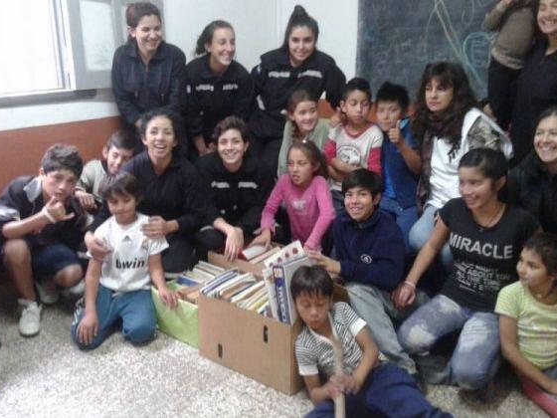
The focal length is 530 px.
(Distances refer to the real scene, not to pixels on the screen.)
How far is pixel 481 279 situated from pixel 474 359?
0.31 m

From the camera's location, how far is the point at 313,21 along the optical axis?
2.77 m

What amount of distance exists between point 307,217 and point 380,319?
2.28 feet

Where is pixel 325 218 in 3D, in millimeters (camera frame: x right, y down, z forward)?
(207, 41, 2305)

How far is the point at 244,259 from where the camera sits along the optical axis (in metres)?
2.25

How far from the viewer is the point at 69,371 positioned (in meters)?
1.90

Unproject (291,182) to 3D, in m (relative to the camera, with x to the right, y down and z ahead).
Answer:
(0.06, -0.12, 2.44)

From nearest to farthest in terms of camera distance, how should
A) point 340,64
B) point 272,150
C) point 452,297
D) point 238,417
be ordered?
point 238,417 < point 452,297 < point 272,150 < point 340,64

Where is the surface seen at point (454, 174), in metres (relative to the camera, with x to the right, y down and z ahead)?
(0.74, -0.15, 2.23)

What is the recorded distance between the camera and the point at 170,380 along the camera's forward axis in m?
1.85

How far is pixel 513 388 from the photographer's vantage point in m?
1.81

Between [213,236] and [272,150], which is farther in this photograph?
[272,150]

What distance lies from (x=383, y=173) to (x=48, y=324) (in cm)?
164

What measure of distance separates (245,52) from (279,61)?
876 mm

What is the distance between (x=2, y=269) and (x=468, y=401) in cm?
197

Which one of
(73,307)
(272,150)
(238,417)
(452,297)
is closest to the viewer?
(238,417)

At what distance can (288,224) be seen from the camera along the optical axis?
259 cm

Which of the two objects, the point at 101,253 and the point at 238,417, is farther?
the point at 101,253

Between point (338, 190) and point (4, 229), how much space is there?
4.88 feet

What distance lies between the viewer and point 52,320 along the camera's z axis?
227 centimetres

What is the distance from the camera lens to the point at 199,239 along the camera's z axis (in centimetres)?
243

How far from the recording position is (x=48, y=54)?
2704 millimetres

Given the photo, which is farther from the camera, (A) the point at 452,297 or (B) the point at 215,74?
(B) the point at 215,74
